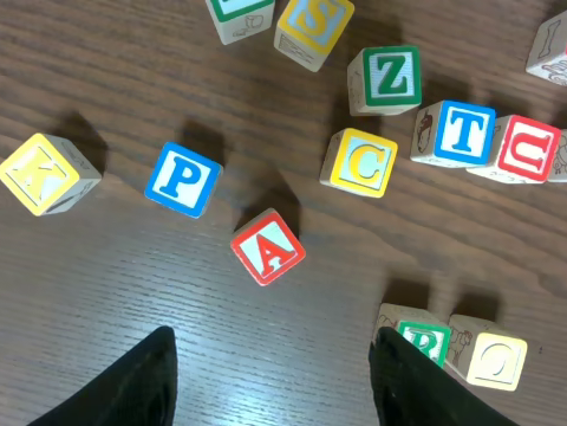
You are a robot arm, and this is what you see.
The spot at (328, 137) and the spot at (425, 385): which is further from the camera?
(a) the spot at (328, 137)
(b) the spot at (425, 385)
a
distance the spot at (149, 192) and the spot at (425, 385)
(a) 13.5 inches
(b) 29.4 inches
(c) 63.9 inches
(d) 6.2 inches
d
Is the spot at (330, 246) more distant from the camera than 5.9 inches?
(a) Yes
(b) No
a
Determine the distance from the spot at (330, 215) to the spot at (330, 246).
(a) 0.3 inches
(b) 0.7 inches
b
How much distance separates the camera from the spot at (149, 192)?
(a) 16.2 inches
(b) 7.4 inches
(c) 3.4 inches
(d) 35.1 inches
b
